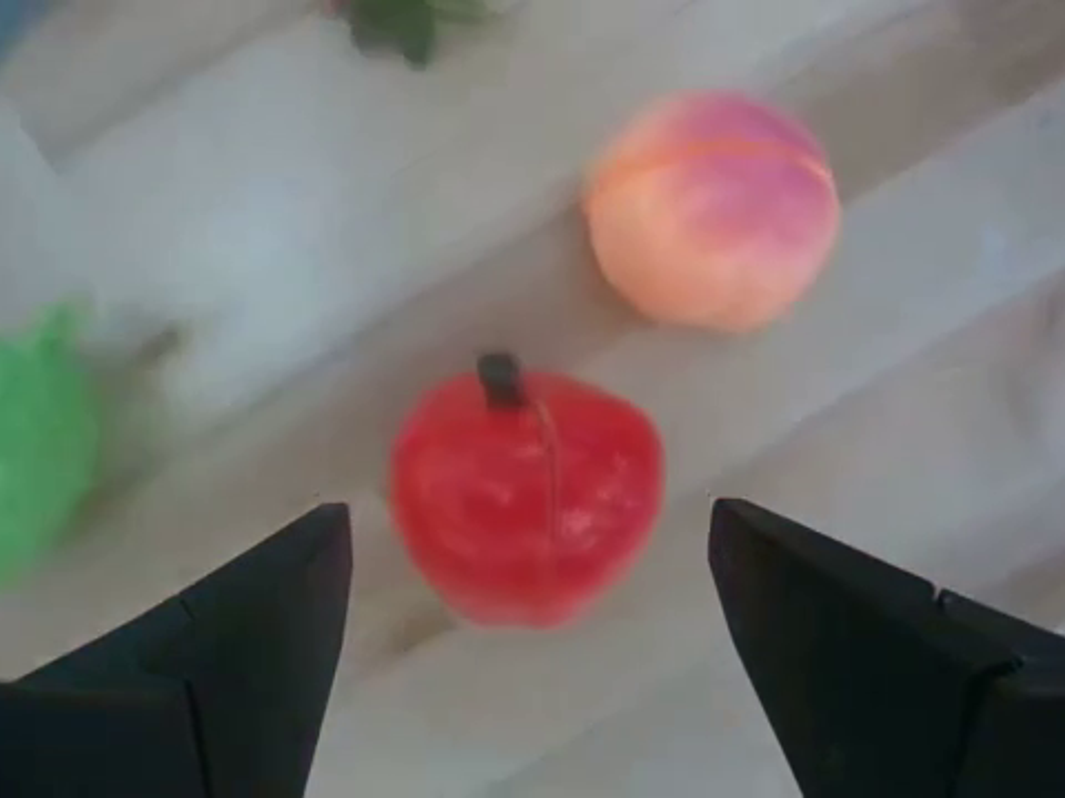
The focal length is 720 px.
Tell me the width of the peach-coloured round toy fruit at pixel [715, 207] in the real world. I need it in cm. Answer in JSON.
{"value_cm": 5.0}
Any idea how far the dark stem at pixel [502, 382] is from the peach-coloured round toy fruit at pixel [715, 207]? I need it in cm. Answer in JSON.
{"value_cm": 5.6}
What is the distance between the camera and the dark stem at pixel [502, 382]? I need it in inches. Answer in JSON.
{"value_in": 5.7}
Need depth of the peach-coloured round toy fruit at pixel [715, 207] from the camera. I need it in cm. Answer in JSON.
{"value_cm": 14.7}
